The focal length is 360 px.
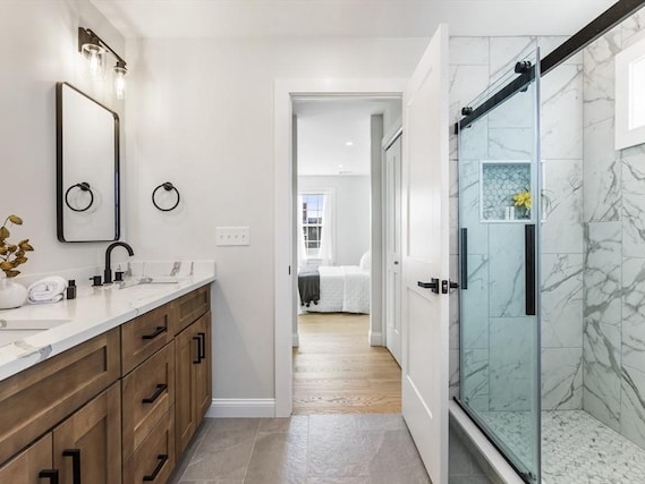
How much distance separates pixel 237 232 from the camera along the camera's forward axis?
7.51 ft

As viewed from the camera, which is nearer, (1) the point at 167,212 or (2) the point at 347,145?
(1) the point at 167,212

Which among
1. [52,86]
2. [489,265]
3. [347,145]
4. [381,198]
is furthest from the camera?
[347,145]

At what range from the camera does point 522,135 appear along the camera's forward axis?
1662 millimetres

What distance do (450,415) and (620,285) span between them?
121 cm

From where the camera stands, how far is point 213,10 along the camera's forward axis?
201 centimetres

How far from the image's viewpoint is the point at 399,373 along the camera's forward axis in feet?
9.92

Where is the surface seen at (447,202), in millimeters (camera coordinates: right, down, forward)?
(529, -169, 1550)

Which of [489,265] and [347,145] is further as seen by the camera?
[347,145]

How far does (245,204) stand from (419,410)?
5.08 feet

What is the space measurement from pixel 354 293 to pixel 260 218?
10.8ft

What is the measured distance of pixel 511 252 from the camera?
5.79 ft

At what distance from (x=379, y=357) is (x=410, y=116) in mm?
2267

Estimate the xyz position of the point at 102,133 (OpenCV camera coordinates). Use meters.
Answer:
(-1.22, -0.60, 1.98)

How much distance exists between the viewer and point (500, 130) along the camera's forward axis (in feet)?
6.12

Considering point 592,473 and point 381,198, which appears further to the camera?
point 381,198

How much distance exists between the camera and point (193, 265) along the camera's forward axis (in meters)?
2.27

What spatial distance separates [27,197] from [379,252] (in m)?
3.01

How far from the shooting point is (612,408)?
83.1 inches

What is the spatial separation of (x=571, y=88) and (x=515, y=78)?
0.88 metres

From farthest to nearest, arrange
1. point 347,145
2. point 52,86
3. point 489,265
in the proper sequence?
point 347,145 → point 489,265 → point 52,86

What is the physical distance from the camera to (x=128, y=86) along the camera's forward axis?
7.41 ft

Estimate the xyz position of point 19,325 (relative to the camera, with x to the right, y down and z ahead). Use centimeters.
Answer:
(-92, 26, 108)
